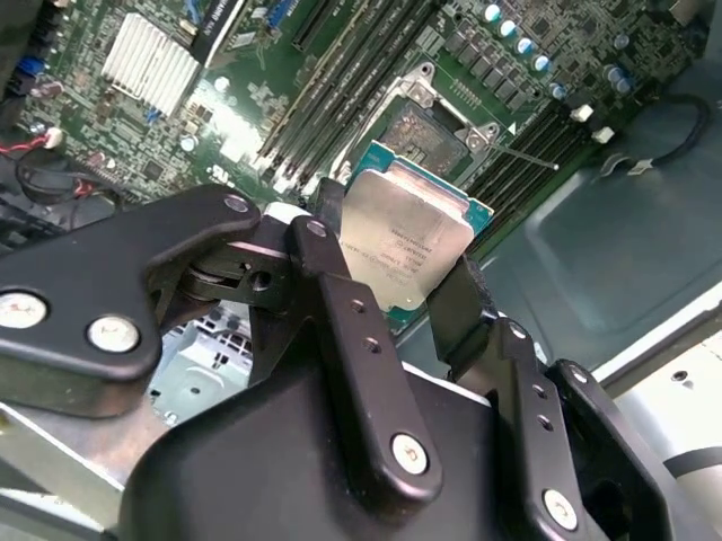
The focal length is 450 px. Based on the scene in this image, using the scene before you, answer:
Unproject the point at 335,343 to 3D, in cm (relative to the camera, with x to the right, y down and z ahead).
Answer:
(-0.4, 1.3, 7.5)

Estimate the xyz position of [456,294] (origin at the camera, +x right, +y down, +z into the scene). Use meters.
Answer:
(0.031, 0.008, 0.142)

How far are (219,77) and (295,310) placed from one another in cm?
22.7

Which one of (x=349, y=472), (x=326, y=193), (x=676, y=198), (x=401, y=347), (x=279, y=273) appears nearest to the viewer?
(x=349, y=472)

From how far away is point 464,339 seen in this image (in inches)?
5.08

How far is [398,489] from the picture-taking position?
0.056 meters

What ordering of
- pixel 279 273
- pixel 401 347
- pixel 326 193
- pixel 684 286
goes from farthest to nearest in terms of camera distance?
pixel 401 347, pixel 684 286, pixel 326 193, pixel 279 273

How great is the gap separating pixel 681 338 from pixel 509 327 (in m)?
0.104

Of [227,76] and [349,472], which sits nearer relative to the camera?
[349,472]

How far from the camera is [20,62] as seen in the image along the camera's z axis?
0.260 metres

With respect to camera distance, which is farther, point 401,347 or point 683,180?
point 401,347

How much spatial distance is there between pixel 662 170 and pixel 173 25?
28.4 cm

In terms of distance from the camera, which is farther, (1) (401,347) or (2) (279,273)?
(1) (401,347)

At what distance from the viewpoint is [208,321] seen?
36.8 cm

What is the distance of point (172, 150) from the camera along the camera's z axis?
11.60 inches

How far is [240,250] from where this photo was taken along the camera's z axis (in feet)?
0.322

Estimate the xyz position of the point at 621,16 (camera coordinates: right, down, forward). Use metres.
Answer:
(0.147, -0.142, 0.248)

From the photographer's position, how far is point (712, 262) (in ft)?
0.579

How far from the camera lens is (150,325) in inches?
2.54

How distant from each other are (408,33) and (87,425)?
25.9 cm

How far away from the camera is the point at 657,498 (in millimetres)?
83

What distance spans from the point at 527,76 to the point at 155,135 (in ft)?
0.775

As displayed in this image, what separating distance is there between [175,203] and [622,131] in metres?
0.287
